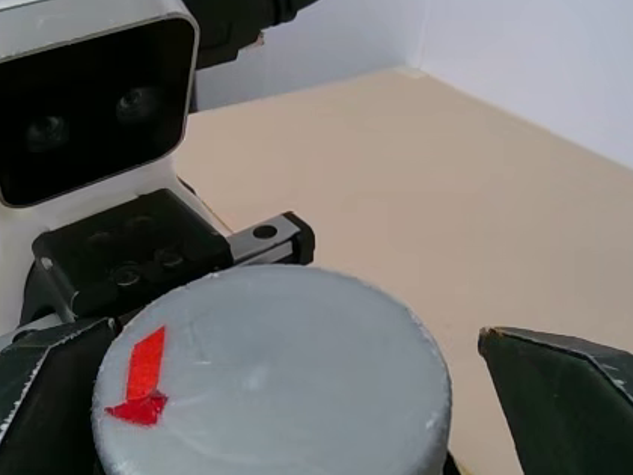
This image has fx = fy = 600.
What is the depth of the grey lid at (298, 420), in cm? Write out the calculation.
Real size ≈ 4.6 cm
Edges: (94, 420), (448, 420)
Size in pixels = 448 − 94 = 354 px
Depth = focal length × real size / size in pixels = 600 × 4.6 / 354 = 7.8 cm
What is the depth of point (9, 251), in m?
0.13
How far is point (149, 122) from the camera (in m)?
0.12
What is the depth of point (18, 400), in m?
0.07
